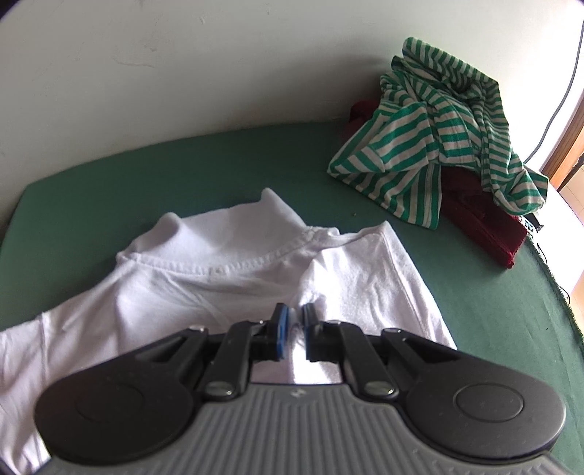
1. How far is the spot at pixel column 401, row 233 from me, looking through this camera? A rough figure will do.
29 centimetres.
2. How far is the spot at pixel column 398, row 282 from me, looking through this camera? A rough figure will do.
20 centimetres.
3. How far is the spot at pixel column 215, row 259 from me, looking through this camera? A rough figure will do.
23 centimetres.
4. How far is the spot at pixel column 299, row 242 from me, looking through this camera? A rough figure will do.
23 centimetres.
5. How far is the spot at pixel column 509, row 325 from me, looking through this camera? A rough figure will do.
22 centimetres.
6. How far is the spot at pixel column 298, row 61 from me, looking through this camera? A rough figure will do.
33 centimetres.
